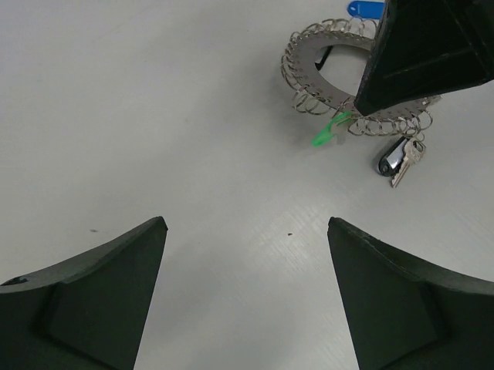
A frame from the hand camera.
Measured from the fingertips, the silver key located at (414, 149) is 8.7 inches away.
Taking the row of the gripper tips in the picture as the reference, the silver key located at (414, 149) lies above it.
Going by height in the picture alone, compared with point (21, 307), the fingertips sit higher.
